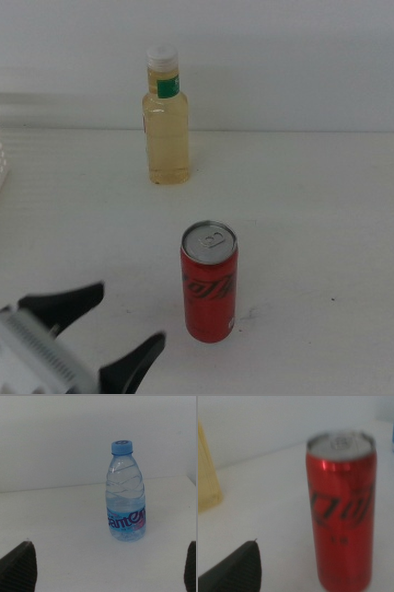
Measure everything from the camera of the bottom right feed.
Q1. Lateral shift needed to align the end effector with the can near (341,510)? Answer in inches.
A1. 0.3 in right

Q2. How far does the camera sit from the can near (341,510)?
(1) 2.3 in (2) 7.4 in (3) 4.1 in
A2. (2) 7.4 in

